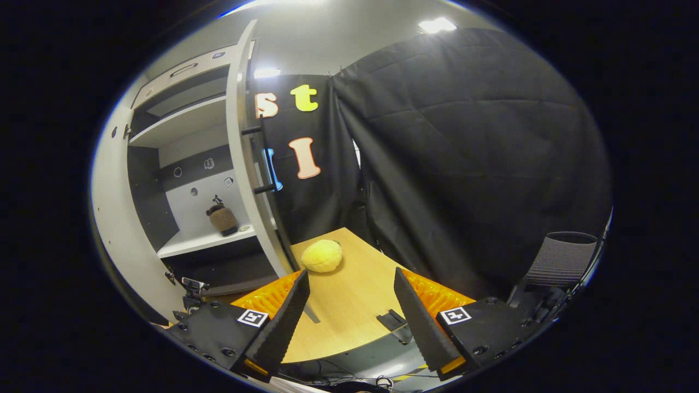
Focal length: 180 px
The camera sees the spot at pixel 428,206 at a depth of 83.4 cm.
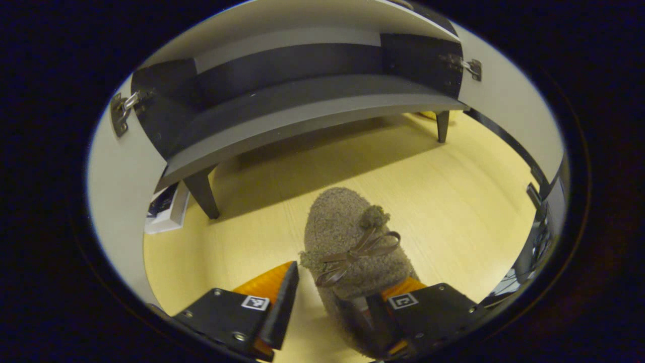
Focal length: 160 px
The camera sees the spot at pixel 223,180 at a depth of 24.7 cm.
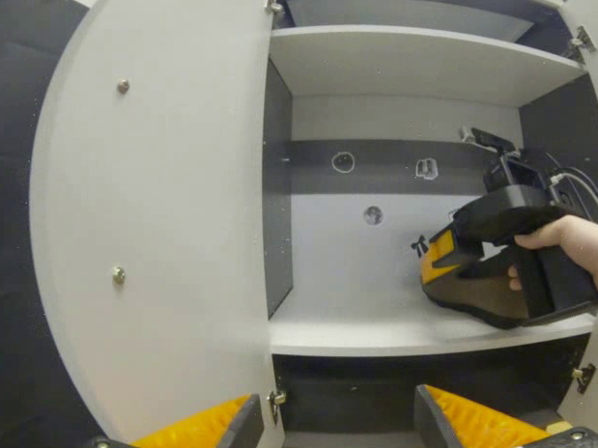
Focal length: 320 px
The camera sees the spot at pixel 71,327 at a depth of 9.1 cm.
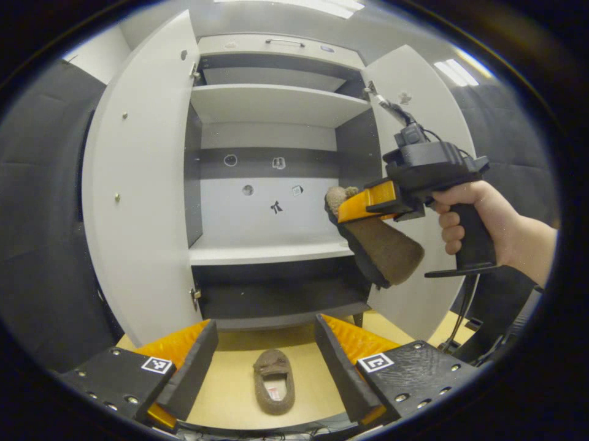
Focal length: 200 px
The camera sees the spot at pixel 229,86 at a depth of 32.8 cm.
